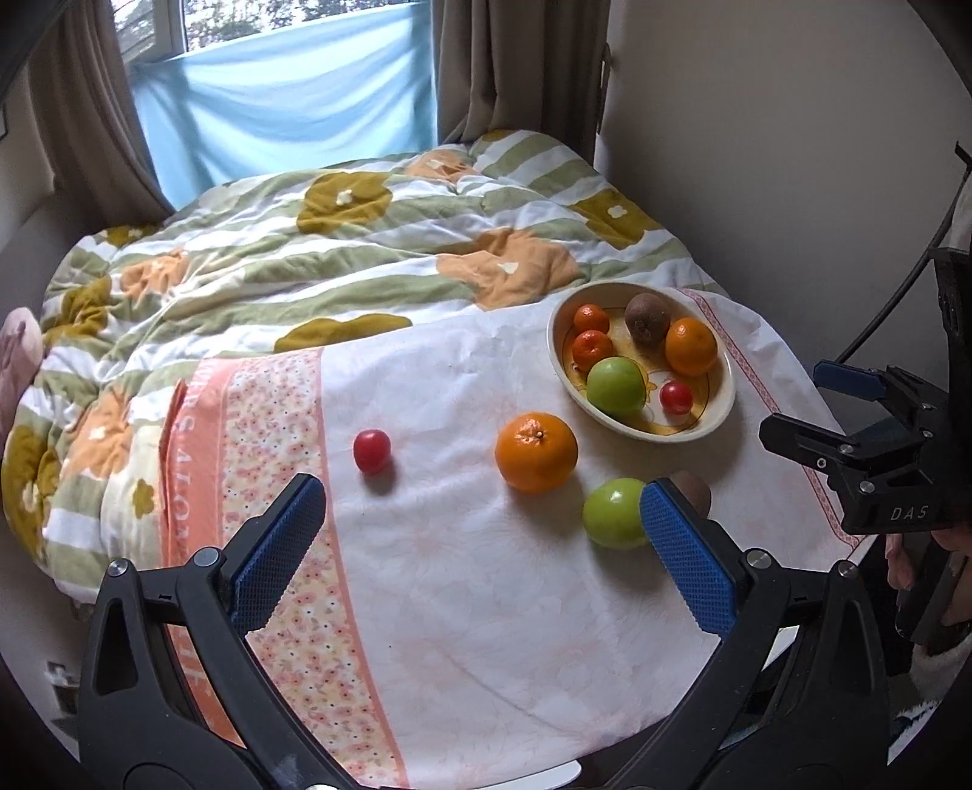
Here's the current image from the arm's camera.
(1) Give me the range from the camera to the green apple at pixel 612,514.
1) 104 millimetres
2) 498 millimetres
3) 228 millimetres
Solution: 3
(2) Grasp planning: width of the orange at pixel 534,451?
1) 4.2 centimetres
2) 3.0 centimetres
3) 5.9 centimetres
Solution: 3
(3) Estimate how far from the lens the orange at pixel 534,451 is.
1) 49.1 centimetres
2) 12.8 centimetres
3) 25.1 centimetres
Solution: 3
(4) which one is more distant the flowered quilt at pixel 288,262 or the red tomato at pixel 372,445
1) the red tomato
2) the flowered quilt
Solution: 2
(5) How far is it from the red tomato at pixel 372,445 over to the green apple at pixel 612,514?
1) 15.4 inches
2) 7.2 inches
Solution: 2
